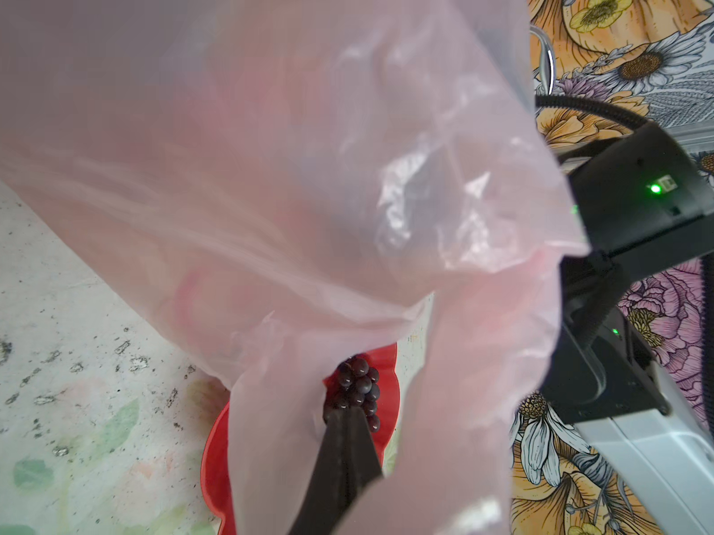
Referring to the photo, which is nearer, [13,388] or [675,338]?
[13,388]

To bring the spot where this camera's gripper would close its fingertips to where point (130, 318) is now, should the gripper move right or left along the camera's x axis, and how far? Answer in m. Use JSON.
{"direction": "left", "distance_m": 0.154}

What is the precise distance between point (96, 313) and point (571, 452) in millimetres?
823

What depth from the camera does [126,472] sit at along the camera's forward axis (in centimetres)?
20.8

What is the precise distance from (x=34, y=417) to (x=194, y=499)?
0.132 metres

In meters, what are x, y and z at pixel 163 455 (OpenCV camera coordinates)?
(-0.146, 0.132, 0.225)

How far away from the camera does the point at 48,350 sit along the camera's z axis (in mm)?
174

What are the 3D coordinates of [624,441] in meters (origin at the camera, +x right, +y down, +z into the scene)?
(0.178, 0.108, 0.210)

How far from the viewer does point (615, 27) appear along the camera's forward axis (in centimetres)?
44.5

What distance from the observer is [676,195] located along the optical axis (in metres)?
0.150

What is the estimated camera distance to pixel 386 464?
0.429m

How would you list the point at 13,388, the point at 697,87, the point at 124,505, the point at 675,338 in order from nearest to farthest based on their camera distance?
1. the point at 13,388
2. the point at 124,505
3. the point at 697,87
4. the point at 675,338

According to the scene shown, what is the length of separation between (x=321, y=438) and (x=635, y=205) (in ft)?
0.620

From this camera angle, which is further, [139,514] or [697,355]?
[697,355]

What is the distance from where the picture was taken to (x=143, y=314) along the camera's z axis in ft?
0.651

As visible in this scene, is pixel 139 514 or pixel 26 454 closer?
pixel 26 454

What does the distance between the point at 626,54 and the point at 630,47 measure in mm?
12

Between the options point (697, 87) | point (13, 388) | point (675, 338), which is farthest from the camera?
point (675, 338)

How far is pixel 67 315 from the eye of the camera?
17.9 cm

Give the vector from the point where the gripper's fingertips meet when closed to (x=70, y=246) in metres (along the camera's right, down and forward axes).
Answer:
(-0.170, -0.060, 0.081)

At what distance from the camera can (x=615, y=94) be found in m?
0.558

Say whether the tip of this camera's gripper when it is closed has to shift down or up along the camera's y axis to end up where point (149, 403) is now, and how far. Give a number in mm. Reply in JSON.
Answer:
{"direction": "down", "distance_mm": 44}

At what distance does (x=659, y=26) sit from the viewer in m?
0.437

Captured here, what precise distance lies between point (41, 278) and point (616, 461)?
0.385 m

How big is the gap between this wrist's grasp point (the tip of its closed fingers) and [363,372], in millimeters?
246

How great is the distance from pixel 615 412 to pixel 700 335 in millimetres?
582

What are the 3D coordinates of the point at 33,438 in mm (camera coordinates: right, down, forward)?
(-188, 93, 171)
